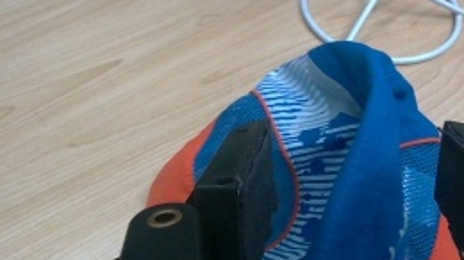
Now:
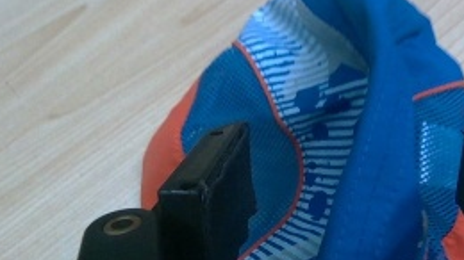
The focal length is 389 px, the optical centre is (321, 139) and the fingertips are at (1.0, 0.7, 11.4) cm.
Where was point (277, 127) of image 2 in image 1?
[282, 157]
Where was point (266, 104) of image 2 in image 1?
[274, 138]
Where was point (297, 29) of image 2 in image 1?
[305, 85]
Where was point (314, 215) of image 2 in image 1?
[306, 237]
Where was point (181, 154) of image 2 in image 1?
[192, 177]
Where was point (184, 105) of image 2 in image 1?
[199, 139]
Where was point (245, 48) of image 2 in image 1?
[260, 95]
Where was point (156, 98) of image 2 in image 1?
[169, 139]
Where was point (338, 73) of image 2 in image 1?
[337, 119]
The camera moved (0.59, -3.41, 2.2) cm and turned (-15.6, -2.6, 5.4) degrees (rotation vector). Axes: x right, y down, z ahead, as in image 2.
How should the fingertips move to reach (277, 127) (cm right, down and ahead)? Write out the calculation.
Match in image 1: (282, 157)
Lens distortion: small
Without the rotation = (282, 157) rotated by (15.6, 2.6, -5.4) degrees = (296, 53)
Parallax in y = 53 - 127 = -74 px
Pixels from centre = 53 - 139 = -86 px
Depth = (focal length · move down - pixels from centre · move ahead) / parallax = (389 · (-3.41) - (-86) · 2.2) / (-74) = (-1326.49 - (-189.2)) / (-74) = -1137.29 / (-74) = 15.4 cm
Right of the camera = (x - centre x) · depth / focal length = (277 - 321) · 15.4 / 389 = -1.7 cm
Down from the camera = (y - centre y) · depth / focal length = (127 - 139) · 15.4 / 389 = -0.5 cm
Offset = (right, down, depth) - fingertips = (-1.7, -0.5, 15.4) - (1.0, 0.7, 11.4) = (-2.7, -1.2, 4.0) cm
Is that point where the fingertips would close? no
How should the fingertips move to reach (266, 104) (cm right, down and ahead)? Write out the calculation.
Match in image 1: (274, 138)
Lens distortion: small
Without the rotation = (274, 138) rotated by (15.6, 2.6, -5.4) degrees = (285, 34)
Parallax in y = 34 - 104 = -70 px
Pixels from centre = 34 - 139 = -105 px
Depth = (focal length · move down - pixels from centre · move ahead) / parallax = (389 · (-3.41) - (-105) · 2.2) / (-70) = (-1326.49 - (-231)) / (-70) = -1095.49 / (-70) = 15.6 cm
Right of the camera = (x - centre x) · depth / focal length = (266 - 321) · 15.6 / 389 = -2.2 cm
Down from the camera = (y - centre y) · depth / focal length = (104 - 139) · 15.6 / 389 = -1.4 cm
Offset = (right, down, depth) - fingertips = (-2.2, -1.4, 15.6) - (1.0, 0.7, 11.4) = (-3.2, -2.1, 4.2) cm
Is that point where the fingertips would close? no
